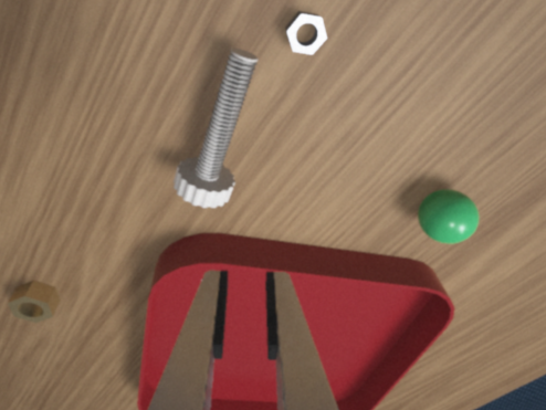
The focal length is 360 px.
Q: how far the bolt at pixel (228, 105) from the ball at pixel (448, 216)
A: 16.9 cm
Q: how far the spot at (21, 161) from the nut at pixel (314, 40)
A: 20.6 cm
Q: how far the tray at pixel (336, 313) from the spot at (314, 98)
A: 22.6 cm
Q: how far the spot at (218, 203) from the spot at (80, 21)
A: 12.9 cm
